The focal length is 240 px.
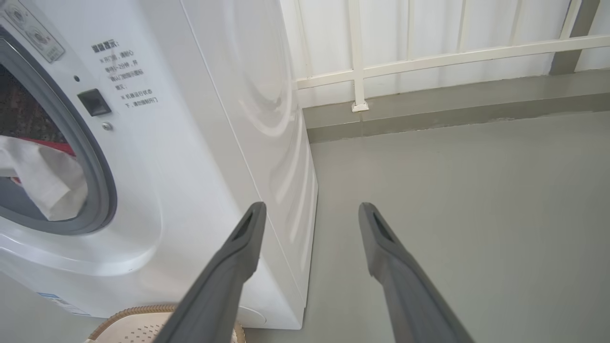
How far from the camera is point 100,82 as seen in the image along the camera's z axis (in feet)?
0.589

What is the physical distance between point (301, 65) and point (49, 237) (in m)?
0.963

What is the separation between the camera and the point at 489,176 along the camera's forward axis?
691mm

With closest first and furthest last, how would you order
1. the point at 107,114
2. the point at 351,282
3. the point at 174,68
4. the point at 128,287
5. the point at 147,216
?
the point at 174,68 → the point at 107,114 → the point at 147,216 → the point at 128,287 → the point at 351,282

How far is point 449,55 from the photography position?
36.33 inches

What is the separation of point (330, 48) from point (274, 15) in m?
0.588

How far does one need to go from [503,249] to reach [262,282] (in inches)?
21.00

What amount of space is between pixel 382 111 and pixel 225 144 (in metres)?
0.922

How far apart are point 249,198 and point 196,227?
0.233 feet

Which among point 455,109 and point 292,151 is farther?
point 455,109

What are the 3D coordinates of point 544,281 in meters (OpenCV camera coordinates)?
(0.471, 0.213, 0.434)

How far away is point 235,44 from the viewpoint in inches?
10.85

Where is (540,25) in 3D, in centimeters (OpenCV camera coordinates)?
(92.5, -58.6, 85.2)

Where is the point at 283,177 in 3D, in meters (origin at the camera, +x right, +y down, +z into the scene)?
(-0.039, 0.009, 0.425)

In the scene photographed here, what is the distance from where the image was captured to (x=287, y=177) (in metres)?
0.450

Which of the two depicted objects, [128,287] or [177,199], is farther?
[128,287]

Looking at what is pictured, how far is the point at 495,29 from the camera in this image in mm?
882

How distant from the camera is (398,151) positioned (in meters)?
0.886

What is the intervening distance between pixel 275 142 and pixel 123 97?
23.5 centimetres

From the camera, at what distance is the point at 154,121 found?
0.196 metres

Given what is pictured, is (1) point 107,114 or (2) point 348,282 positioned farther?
(2) point 348,282

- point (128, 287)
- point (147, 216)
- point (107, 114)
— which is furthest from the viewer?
point (128, 287)

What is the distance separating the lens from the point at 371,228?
3.27 inches
